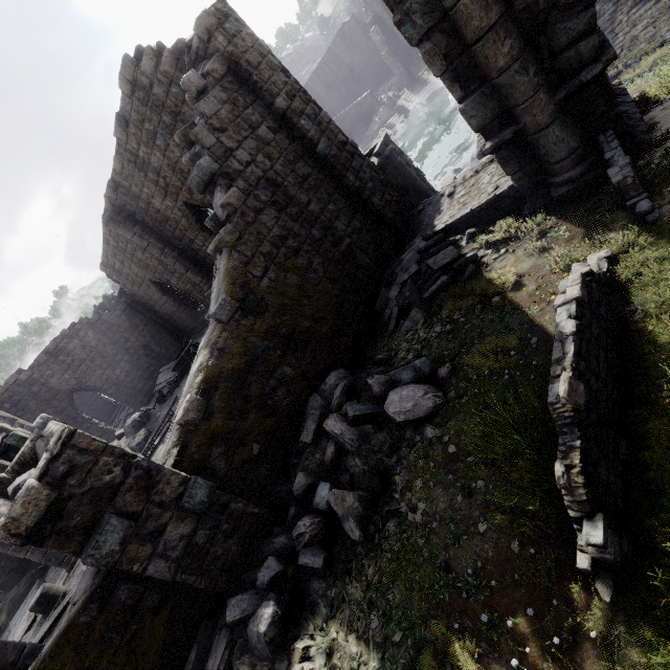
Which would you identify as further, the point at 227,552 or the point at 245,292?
the point at 245,292

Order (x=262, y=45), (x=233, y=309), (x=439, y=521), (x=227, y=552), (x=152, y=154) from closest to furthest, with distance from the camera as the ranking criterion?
(x=439, y=521) < (x=227, y=552) < (x=233, y=309) < (x=262, y=45) < (x=152, y=154)

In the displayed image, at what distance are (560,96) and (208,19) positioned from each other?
770cm

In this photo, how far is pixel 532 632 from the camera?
2.93 metres

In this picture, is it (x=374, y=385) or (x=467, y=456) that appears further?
(x=374, y=385)

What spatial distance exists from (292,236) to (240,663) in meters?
7.78

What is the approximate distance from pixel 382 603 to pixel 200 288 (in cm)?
1743

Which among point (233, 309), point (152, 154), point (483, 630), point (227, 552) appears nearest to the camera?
point (483, 630)

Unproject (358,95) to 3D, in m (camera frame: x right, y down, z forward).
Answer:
(3.08, -31.26, 43.78)

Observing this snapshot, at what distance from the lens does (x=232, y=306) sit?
6.91m

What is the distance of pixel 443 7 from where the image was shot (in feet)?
17.8

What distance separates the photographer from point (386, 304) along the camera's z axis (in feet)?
29.2

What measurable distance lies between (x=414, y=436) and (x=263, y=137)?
775 cm

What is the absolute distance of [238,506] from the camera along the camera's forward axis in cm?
570

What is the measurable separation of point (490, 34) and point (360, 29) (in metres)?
44.6

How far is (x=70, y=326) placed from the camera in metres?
21.5

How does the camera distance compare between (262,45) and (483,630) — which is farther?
(262,45)

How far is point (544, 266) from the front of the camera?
19.7 feet

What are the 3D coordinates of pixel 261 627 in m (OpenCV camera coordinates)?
(-0.96, 3.80, 4.36)

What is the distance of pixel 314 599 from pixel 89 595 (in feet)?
10.1

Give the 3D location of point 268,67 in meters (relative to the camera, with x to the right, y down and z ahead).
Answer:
(-1.69, -6.80, 8.52)

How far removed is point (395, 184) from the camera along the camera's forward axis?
11.2m

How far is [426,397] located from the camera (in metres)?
5.46
